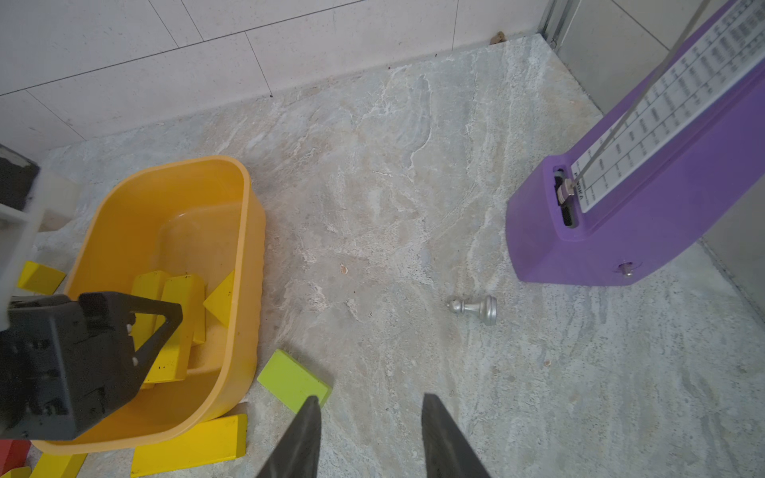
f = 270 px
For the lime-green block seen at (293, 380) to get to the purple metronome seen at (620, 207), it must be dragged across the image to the right.
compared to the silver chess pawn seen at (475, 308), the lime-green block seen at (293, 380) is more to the left in this shot.
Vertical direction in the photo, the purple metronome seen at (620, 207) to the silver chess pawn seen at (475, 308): down.
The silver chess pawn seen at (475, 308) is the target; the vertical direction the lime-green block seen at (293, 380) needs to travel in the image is up.
